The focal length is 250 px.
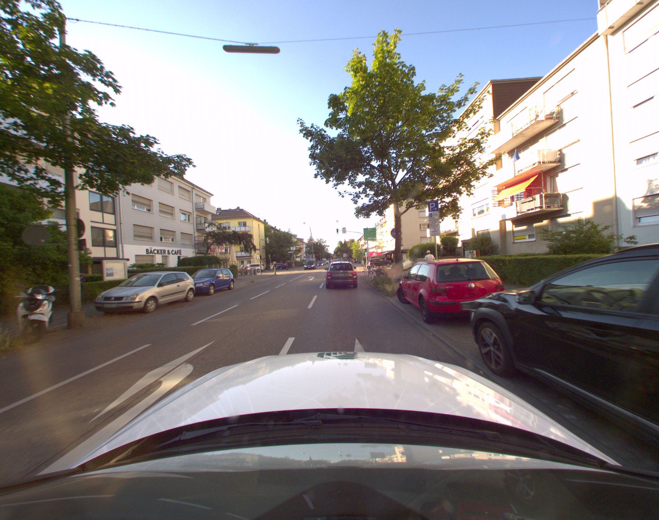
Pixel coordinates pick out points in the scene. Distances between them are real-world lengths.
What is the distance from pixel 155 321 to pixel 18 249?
219 inches

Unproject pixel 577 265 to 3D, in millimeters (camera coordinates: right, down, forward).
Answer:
(2153, 59, 2185)

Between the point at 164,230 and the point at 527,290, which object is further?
the point at 164,230

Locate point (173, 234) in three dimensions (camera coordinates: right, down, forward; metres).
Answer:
(-18.60, -2.70, 28.60)

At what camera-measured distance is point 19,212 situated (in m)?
9.42

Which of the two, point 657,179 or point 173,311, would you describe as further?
point 657,179

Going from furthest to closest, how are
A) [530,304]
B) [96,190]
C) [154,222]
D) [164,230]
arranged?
[164,230] > [154,222] > [96,190] > [530,304]

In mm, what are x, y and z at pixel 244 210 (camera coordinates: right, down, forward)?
(-21454, -11224, 58805)

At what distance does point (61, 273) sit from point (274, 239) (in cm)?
5020

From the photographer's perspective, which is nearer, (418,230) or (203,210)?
(203,210)

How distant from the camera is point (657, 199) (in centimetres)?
1105

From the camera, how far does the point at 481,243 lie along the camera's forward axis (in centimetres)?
2112

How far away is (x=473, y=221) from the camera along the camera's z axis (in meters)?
24.8

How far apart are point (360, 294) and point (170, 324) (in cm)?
705

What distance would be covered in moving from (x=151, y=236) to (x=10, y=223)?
1817 cm

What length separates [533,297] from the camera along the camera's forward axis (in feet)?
8.46

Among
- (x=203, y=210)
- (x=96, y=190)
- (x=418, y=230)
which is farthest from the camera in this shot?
(x=418, y=230)

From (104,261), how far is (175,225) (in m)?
17.7

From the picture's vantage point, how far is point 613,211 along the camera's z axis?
1264 centimetres

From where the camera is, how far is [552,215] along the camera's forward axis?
16287 millimetres

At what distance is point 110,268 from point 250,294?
7.82 metres

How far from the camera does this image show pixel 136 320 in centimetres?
774

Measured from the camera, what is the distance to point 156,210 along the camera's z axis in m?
25.8
